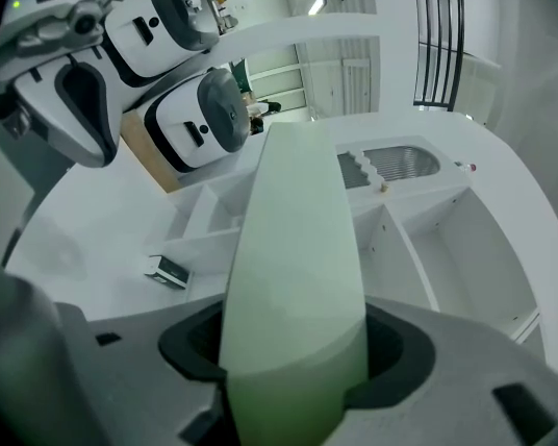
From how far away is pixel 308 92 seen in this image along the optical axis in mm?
4506

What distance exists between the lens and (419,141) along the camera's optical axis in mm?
418

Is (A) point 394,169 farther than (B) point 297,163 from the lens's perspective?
Yes

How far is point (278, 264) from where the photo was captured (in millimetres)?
78

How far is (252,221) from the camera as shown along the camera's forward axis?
0.092 m

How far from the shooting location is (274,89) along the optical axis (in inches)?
206.80

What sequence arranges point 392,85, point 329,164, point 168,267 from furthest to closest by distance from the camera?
point 392,85 > point 168,267 > point 329,164

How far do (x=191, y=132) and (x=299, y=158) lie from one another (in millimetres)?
986

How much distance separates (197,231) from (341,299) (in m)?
0.544

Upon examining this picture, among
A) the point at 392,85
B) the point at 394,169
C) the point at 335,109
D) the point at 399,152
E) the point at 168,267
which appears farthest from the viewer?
the point at 335,109

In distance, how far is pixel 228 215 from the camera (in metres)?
0.753

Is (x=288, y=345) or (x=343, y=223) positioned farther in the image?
(x=343, y=223)

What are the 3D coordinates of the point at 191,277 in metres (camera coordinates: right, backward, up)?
(-0.394, -0.642, -0.244)

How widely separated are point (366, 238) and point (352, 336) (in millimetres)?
467

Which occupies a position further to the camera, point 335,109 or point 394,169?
point 335,109

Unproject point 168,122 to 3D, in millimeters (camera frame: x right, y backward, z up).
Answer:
(-648, -708, 565)

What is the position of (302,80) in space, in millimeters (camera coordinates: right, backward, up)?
(815, -4739, 5520)

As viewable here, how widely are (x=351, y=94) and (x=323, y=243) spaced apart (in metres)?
3.131

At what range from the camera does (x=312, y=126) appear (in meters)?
0.128

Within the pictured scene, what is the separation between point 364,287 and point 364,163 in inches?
15.36

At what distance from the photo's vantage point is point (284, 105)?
575.6 centimetres

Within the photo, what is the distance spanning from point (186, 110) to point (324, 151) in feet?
3.157

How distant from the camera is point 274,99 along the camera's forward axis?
5.568 metres
